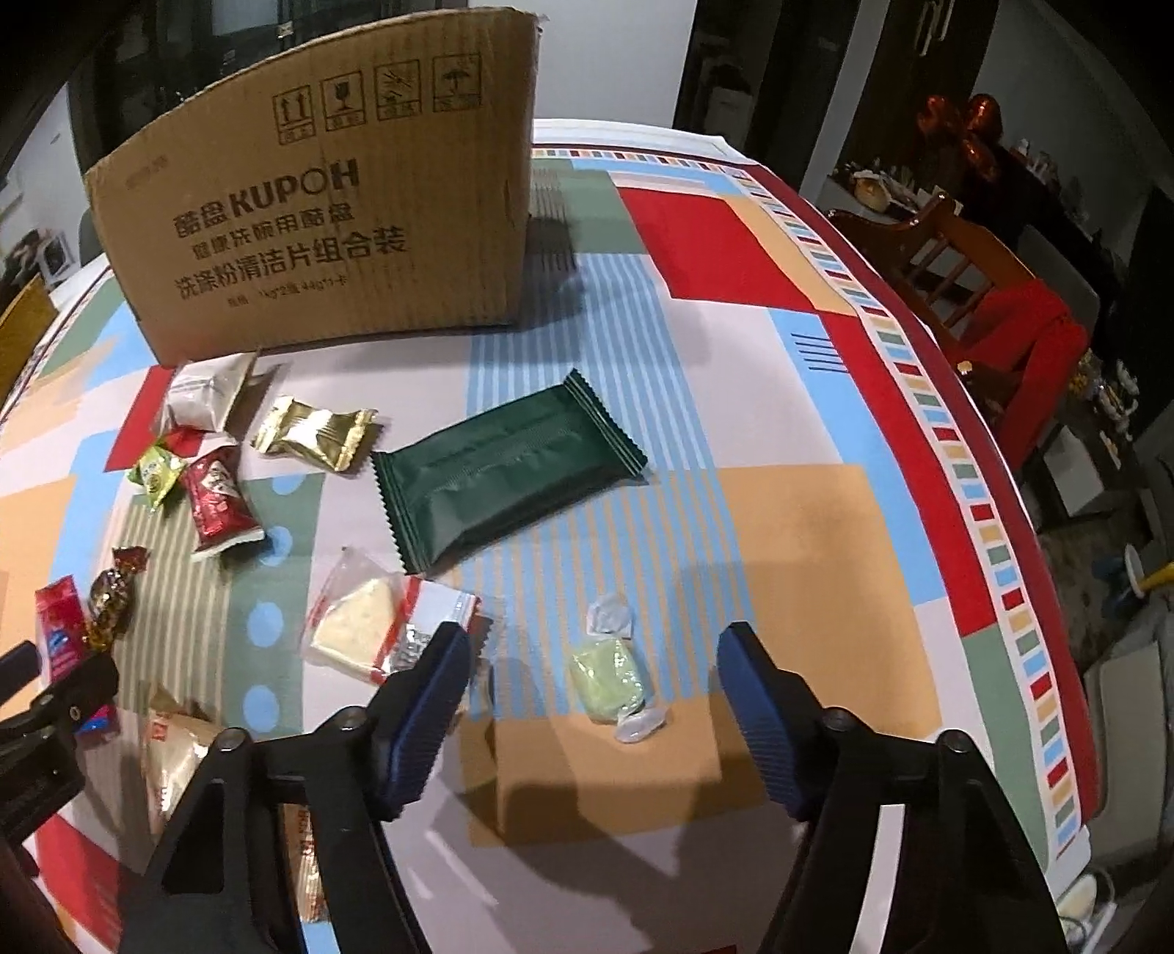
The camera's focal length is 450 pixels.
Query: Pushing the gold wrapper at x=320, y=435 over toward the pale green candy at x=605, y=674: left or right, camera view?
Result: right
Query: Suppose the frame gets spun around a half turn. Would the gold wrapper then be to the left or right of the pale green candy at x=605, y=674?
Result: right
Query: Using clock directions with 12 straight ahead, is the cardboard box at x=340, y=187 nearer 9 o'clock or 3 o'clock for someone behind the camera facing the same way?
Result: 9 o'clock
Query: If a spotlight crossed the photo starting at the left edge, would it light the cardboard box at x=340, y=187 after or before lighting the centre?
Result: before
